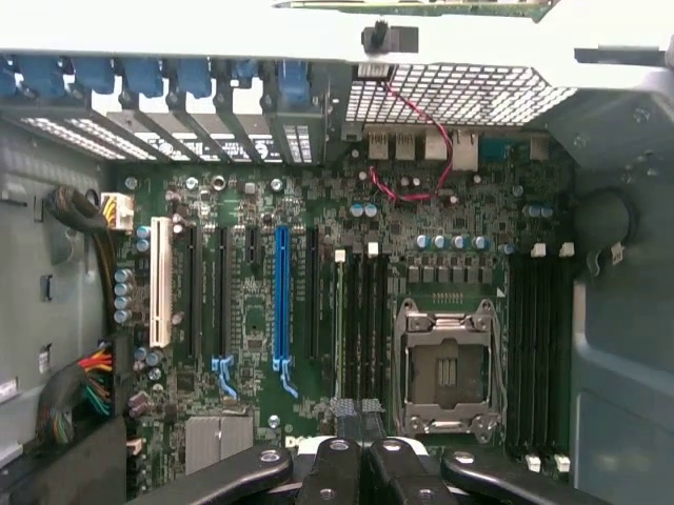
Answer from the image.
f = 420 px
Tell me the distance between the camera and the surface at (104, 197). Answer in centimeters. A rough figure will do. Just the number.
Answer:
26
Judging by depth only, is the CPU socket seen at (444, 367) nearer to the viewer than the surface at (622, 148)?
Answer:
No
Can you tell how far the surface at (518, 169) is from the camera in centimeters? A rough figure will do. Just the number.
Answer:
30
